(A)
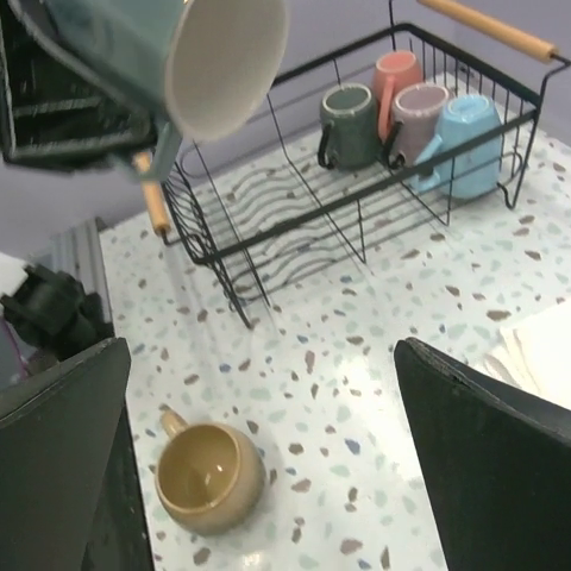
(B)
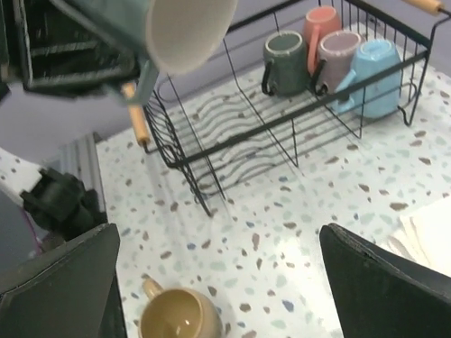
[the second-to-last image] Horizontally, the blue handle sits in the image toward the right.
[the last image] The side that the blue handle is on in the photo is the right.
